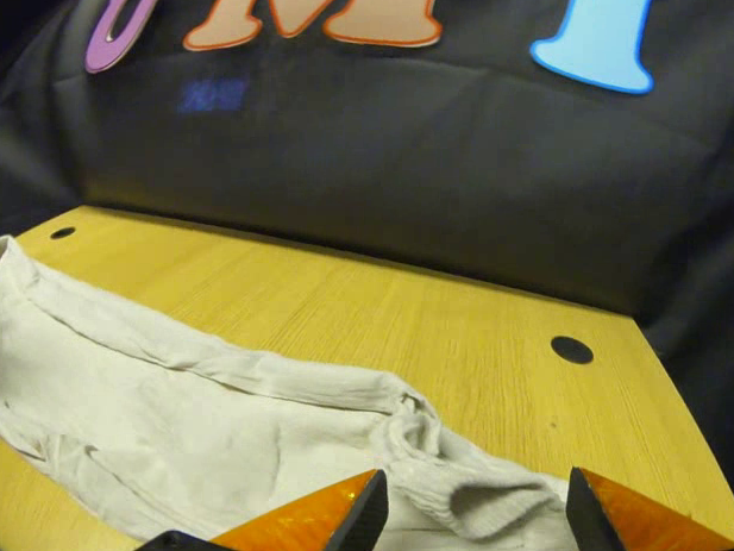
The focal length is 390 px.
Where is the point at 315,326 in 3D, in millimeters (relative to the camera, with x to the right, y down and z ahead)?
(-56, 60, 402)

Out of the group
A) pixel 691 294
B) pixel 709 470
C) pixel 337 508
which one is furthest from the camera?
pixel 691 294

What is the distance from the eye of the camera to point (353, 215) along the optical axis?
0.545 meters

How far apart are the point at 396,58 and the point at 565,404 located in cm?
50.7

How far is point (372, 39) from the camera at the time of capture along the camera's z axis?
419mm

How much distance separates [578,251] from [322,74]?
18.26 inches

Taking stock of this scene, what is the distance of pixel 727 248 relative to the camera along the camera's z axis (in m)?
0.413

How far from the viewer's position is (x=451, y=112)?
0.446 metres

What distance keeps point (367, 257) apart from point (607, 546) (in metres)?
0.538

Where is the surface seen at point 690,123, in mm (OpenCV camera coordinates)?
(430, -278, 359)

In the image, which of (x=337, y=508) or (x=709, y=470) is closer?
(x=337, y=508)

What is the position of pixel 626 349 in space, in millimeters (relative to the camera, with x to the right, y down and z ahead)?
(333, 105, 402)

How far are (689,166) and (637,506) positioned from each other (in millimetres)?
555

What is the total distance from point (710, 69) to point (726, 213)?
28.0 cm

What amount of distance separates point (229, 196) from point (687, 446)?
2.325ft

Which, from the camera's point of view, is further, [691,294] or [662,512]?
[691,294]

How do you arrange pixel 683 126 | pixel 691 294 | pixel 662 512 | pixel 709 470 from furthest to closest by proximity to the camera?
pixel 691 294 > pixel 683 126 > pixel 709 470 > pixel 662 512

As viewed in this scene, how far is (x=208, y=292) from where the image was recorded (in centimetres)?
44.9

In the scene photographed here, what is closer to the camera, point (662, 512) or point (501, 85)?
point (662, 512)

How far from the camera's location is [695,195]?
39.8 centimetres

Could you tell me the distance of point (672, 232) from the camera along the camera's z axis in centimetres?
43.1

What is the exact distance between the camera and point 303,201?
551mm

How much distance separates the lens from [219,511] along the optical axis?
16.9 cm
